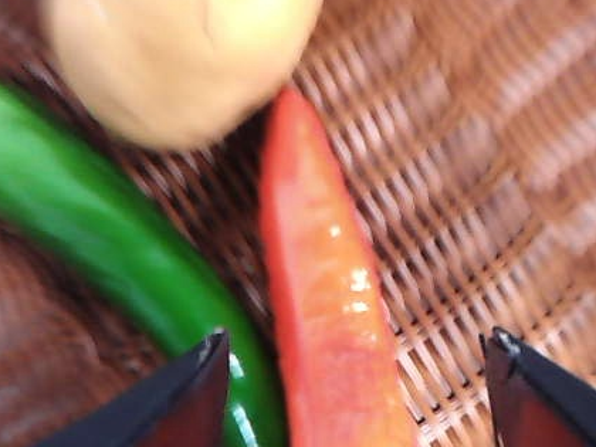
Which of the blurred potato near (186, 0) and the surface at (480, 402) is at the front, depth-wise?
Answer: the blurred potato near (186, 0)
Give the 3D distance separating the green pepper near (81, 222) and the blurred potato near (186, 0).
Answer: 6.1 centimetres
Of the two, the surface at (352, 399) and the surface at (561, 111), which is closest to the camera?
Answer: the surface at (352, 399)
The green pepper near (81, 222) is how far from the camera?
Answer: 17.0 centimetres
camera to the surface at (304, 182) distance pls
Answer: 17.4 centimetres
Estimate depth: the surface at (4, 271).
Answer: 18.1 centimetres
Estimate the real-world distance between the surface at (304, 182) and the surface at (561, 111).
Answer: 7.3 centimetres
